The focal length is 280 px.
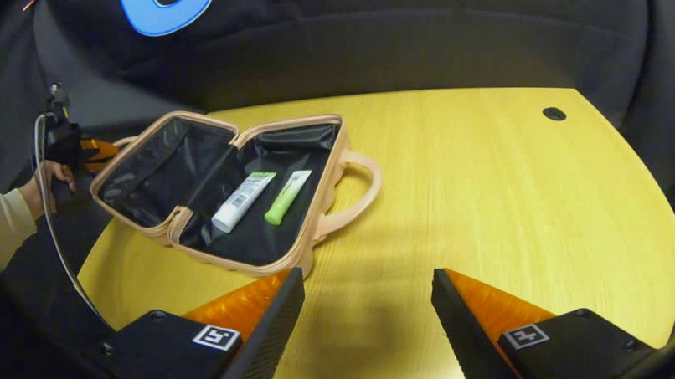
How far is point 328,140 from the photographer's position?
46.1cm

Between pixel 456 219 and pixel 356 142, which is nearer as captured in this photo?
pixel 456 219

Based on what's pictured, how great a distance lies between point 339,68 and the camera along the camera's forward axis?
0.54m

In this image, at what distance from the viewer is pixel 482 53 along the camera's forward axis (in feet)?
1.43

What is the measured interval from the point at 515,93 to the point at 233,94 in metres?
0.72

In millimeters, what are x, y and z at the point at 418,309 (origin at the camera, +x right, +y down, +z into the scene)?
(85, 154, 260)

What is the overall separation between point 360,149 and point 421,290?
304 millimetres

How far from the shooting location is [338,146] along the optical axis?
1.274 ft

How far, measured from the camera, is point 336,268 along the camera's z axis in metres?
0.33

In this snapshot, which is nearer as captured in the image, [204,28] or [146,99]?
[204,28]

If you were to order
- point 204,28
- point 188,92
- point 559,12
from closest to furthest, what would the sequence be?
point 559,12 → point 204,28 → point 188,92

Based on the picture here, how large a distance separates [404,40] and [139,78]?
28.99 inches

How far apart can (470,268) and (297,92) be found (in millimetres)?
572

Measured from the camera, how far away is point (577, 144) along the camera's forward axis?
13.74 inches

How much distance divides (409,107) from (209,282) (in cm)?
54.4

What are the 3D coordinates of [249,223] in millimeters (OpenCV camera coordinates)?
(-140, 64, 410)

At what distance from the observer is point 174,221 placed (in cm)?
36.6

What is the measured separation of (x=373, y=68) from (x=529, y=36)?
1.208ft

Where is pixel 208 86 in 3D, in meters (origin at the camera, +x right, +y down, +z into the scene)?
(-0.359, -0.303, 0.620)

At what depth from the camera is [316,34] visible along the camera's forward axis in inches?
18.22

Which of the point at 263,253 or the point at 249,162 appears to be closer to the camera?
the point at 263,253

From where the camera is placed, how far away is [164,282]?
36.8 cm

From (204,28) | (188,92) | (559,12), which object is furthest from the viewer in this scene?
(188,92)
